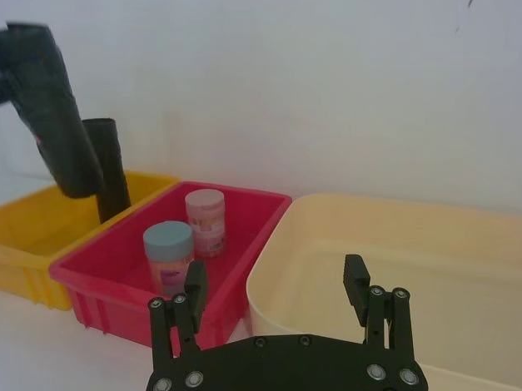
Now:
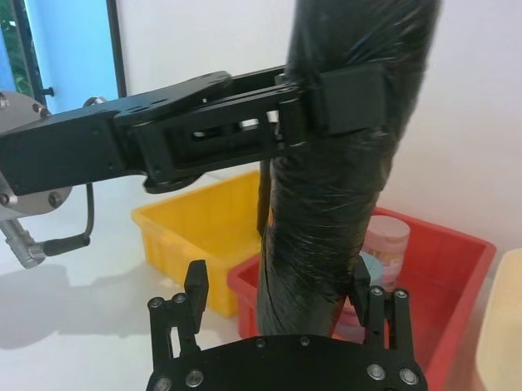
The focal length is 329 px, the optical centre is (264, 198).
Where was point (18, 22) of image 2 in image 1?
out of view
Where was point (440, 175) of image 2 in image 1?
[251, 147]
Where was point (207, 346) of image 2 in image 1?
[45, 339]
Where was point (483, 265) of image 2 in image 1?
[277, 213]
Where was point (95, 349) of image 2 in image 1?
out of view
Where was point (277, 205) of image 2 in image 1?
moved
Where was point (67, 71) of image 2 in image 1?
out of view
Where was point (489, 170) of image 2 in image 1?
[282, 139]
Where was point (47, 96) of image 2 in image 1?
out of view
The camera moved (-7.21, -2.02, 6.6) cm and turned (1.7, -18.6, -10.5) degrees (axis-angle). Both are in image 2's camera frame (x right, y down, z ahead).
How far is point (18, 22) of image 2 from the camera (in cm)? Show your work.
Match in image 1: out of view, so can't triangulate
Depth ≈ 120.0 cm
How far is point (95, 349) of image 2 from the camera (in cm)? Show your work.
Match in image 1: out of view, so can't triangulate
Depth ≈ 29.5 cm
